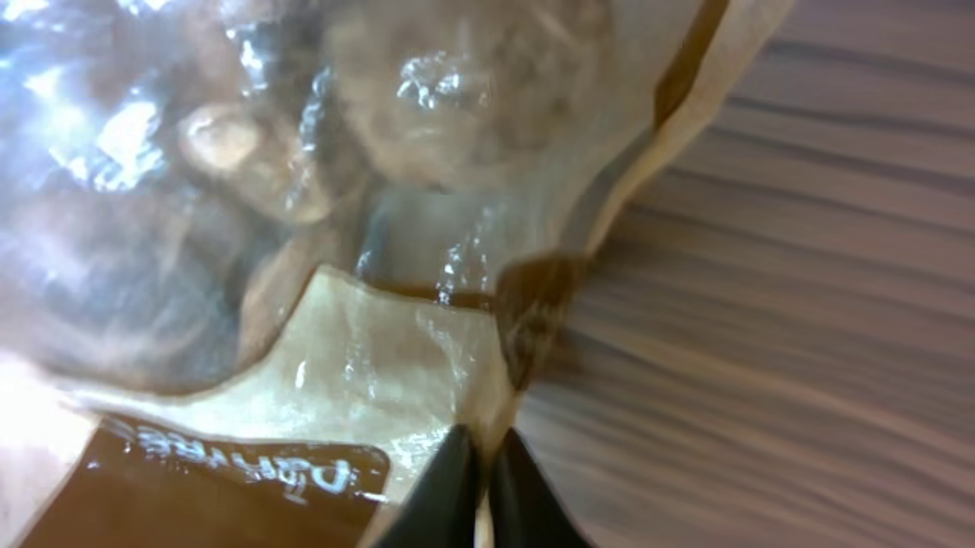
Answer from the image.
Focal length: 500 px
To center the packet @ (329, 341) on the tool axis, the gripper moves 3.9 cm left and 0.2 cm up.
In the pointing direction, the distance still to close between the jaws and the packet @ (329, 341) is 3.6 cm.
